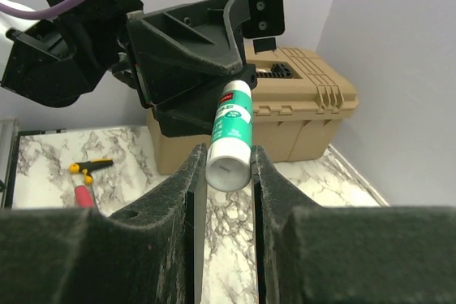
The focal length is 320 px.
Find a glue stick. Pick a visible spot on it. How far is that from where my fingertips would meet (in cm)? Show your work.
Where the fingertips would meet: at (233, 153), depth ≈ 14.9 cm
Glue stick: at (228, 165), depth ≈ 12.6 cm
Forward = object depth - fingertip depth = 12.6 - 14.9 = -2.3 cm
Right of the fingertips ≈ -0.1 cm
Down from the fingertips ≈ 0.2 cm
Total distance = √(forward² + right² + down²) = √((-2.3)² + (-0.1)² + 0.2²) = 2.3 cm
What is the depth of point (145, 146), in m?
0.71
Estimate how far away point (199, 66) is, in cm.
17.4
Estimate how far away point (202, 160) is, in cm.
12.6
